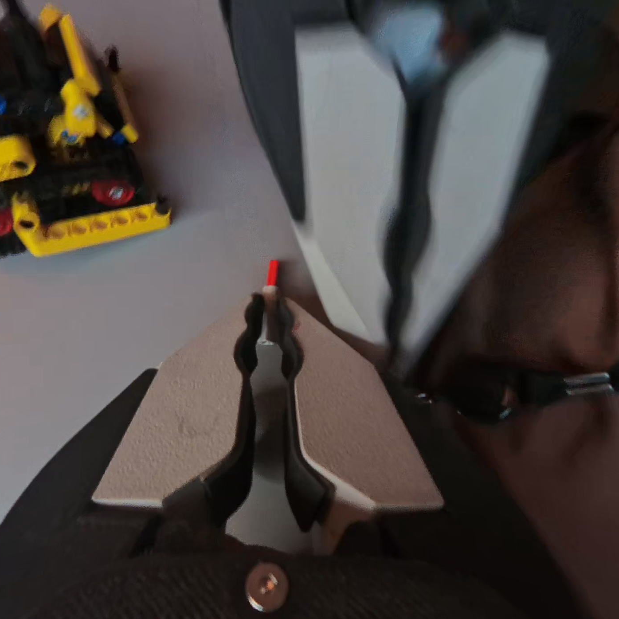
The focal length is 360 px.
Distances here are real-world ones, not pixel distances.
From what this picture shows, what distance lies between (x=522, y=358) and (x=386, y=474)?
147 millimetres

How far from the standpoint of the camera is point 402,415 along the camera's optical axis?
8.3 centimetres

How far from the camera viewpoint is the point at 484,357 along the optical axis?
0.652ft

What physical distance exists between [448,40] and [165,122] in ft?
0.41

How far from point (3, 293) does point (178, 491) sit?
0.13 m

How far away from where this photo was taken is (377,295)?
0.11m

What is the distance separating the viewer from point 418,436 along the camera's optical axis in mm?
78

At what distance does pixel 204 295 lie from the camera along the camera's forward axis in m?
0.15

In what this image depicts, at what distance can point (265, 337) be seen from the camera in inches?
5.70

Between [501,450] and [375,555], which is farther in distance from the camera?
[501,450]

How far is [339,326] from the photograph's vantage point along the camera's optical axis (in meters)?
0.12

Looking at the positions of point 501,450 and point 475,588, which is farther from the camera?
point 501,450

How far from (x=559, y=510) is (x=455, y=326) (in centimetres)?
9.9

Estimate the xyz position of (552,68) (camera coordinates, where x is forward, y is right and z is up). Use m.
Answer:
(0.100, 0.058, 0.058)

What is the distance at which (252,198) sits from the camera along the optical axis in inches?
6.62

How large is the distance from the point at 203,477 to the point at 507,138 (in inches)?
4.37

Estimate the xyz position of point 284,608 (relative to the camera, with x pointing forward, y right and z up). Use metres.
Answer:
(0.045, -0.003, -0.040)

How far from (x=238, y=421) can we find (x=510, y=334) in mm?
167

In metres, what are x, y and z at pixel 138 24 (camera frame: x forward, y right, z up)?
(0.185, -0.089, 0.145)

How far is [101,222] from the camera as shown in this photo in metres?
0.14
